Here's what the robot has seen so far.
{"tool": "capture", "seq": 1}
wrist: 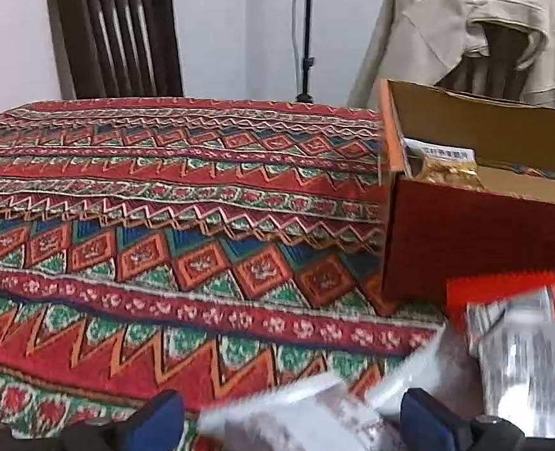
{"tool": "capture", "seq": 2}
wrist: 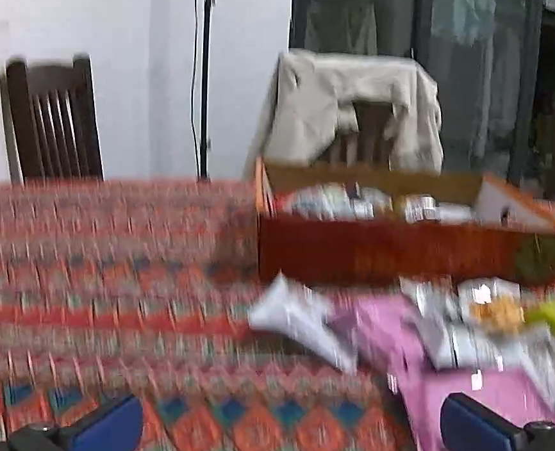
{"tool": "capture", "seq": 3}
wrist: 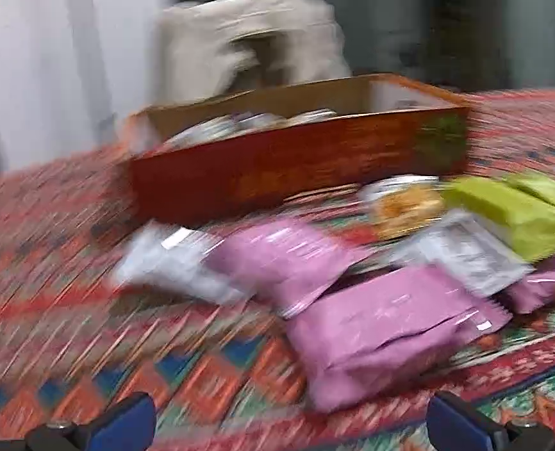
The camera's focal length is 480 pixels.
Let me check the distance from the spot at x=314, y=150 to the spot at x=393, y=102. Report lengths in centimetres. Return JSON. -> {"result_cm": 23.7}
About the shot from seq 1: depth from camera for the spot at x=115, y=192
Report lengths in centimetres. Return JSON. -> {"result_cm": 34.8}
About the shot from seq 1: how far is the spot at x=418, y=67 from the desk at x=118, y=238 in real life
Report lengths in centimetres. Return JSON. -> {"result_cm": 97.4}
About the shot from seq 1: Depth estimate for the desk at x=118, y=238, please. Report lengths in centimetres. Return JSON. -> {"result_cm": 29.0}
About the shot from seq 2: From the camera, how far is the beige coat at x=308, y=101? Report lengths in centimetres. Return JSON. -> {"result_cm": 134.3}
